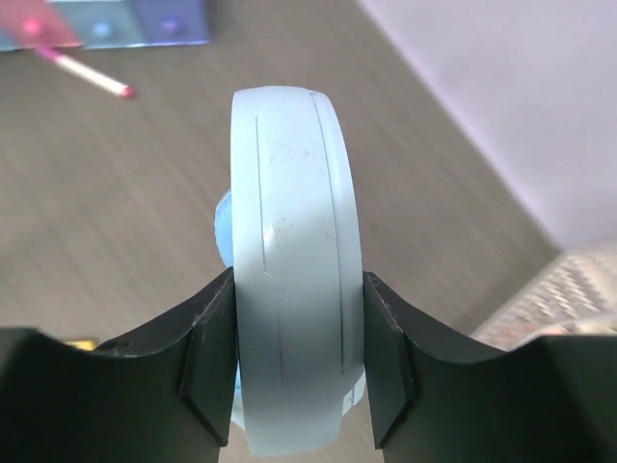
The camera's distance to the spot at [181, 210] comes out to 0.43 m.
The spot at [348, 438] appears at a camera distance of 0.40 m.
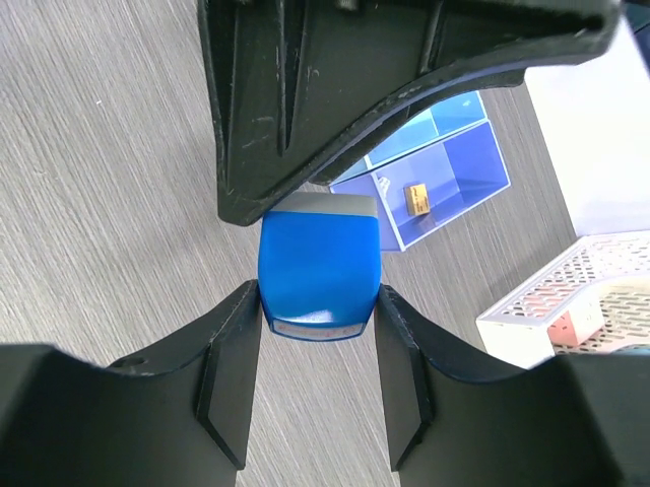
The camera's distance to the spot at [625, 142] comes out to 0.50 m.
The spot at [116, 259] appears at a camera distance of 0.31 m.
